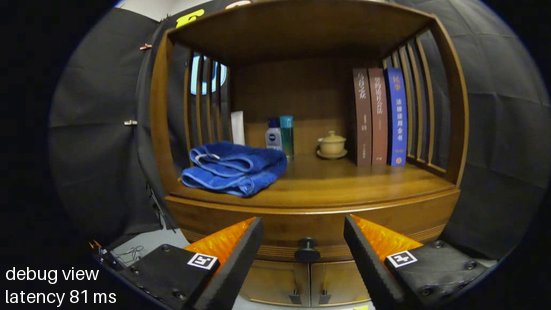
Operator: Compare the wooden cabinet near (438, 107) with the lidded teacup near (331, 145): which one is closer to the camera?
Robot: The closer one is the lidded teacup.
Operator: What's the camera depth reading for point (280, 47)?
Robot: Somewhere near 40 centimetres.
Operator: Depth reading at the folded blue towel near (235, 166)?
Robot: Roughly 31 centimetres from the viewpoint.
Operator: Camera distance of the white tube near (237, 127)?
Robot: I'd estimate 53 centimetres.
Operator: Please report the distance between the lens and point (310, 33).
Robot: Estimated at 31 centimetres.
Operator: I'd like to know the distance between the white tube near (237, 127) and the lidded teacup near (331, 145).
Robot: Just about 29 centimetres.
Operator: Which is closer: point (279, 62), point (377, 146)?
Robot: Point (377, 146) is in front.
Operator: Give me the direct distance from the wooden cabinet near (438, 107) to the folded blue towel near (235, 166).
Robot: Somewhere around 94 centimetres.
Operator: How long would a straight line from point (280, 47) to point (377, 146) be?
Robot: 40 centimetres or so.
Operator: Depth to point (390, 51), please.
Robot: 34 centimetres or so.
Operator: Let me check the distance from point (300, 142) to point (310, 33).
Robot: Best guess: 38 centimetres.
